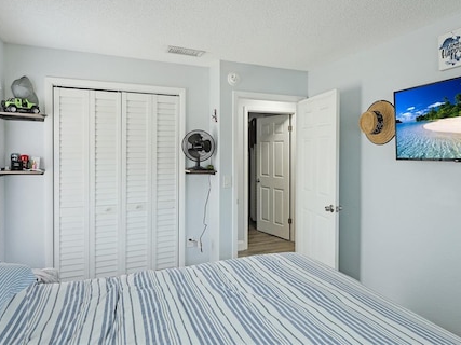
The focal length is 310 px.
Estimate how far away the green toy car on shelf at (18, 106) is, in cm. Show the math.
Edges: (0, 104), (39, 106)
Actual size: about 31.5 cm
Size in the image = sqrt((39 - 0)^2 + (106 - 104)^2) = 39 px
Distance from the camera = focal length * actual size / size in the image = 310 * 31.5 / 39 = 250.4 cm
